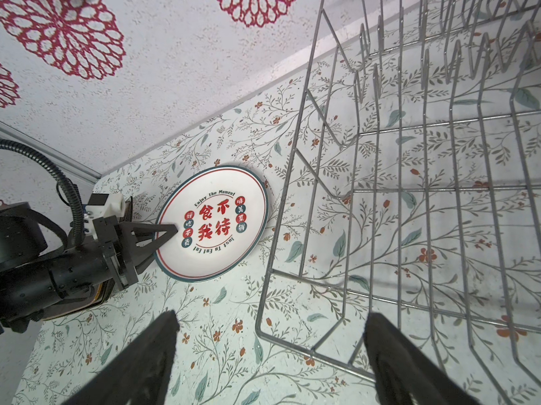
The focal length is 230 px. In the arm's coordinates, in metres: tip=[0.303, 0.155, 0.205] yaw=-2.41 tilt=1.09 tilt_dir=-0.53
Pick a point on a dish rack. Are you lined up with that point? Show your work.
Dish rack: pixel (401, 130)
Going straight down, the gripper lands at: (362, 336)
Gap right in the picture ~ 0.098 m
Gap up in the picture ~ 0.226 m
Picture right, in the arm's axes = (cos(yaw), sin(yaw)) = (cos(-2.41), sin(-2.41)) = (-0.744, -0.668)
Picture up, in the arm's axes = (-sin(yaw), cos(yaw)) = (0.668, -0.744)
Move = gap right * picture right + gap up * picture up = 0.098 * (-0.744, -0.668) + 0.226 * (0.668, -0.744) = (0.078, -0.234) m
New position = tip + move = (0.303, 0.155) + (0.078, -0.234) = (0.381, -0.079) m
Distance to move = sqrt(0.078**2 + (-0.234)**2) = 0.247 m
Lined up (within 0.02 m)? 0.247 >= 0.02, so no
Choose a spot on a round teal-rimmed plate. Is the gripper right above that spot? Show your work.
Round teal-rimmed plate: pixel (217, 208)
Going straight down, the gripper lands at: (362, 336)
Gap right in the picture ~ -0.212 m
Gap up in the picture ~ 0.190 m
Picture right, in the arm's axes = (cos(yaw), sin(yaw)) = (cos(-2.41), sin(-2.41)) = (-0.744, -0.668)
Picture up, in the arm's axes = (-sin(yaw), cos(yaw)) = (0.668, -0.744)
Move = gap right * picture right + gap up * picture up = -0.212 * (-0.744, -0.668) + 0.190 * (0.668, -0.744) = (0.285, 0.000) m
New position = tip + move = (0.303, 0.155) + (0.285, 0.000) = (0.588, 0.155) m
Distance to move = sqrt(0.285**2 + 0.000**2) = 0.285 m
Lined up (within 0.02 m)? 0.285 >= 0.02, so no
